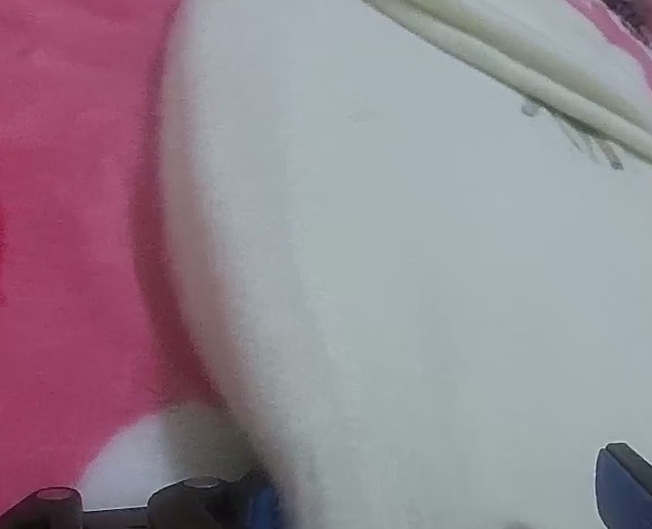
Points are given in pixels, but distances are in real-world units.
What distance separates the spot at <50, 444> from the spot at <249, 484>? 4.0 centimeters.
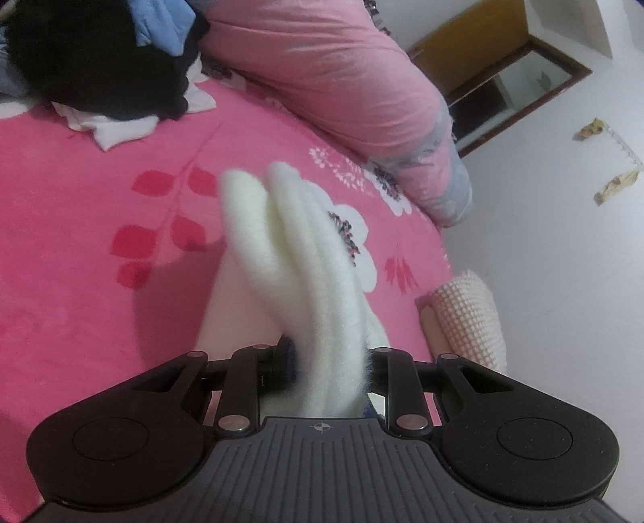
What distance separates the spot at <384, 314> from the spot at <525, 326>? 116.7 centimeters.
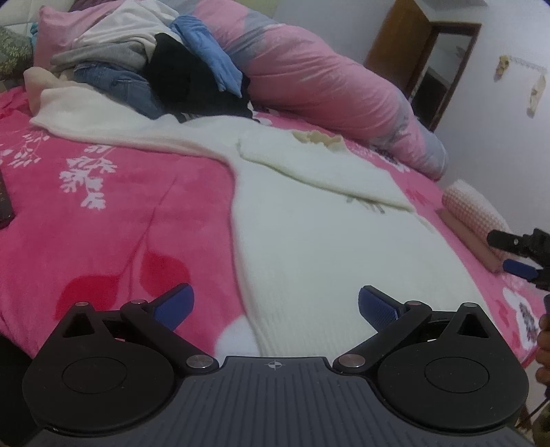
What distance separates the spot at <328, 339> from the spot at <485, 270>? 55.7 centimeters.
